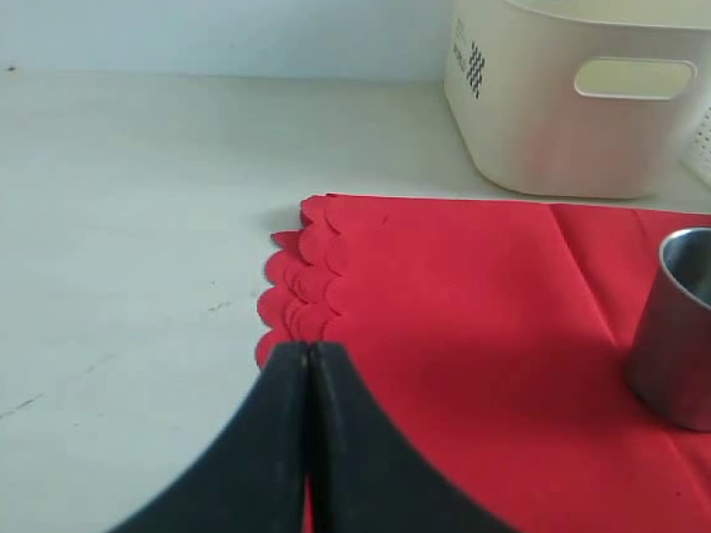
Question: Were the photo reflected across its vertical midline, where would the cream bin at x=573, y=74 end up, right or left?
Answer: Left

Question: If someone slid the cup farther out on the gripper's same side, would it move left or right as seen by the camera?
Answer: Right

